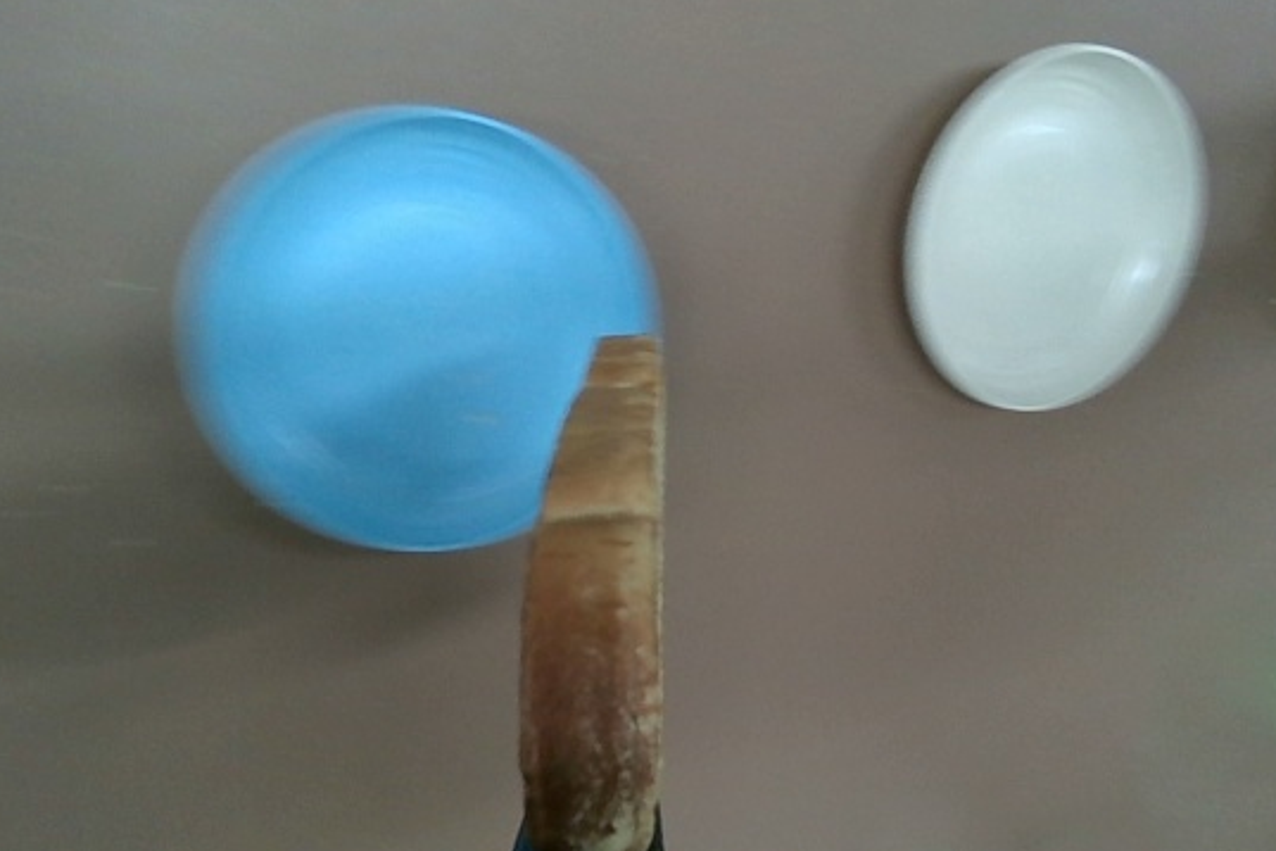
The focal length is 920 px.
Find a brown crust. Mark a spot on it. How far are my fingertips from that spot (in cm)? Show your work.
Where the fingertips would meet: pixel (595, 826), depth ≈ 16.4 cm
Brown crust: pixel (590, 640), depth ≈ 13.0 cm
Forward = object depth - fingertip depth = 13.0 - 16.4 = -3.4 cm
Right of the fingertips ≈ 0.1 cm
Down from the fingertips ≈ -3.9 cm
Distance = √(forward² + right² + down²) = √((-3.4)² + 0.1² + (-3.9)²) = 5.2 cm
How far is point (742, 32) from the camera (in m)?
0.443
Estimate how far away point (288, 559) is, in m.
0.446
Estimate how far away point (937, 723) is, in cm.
63.5
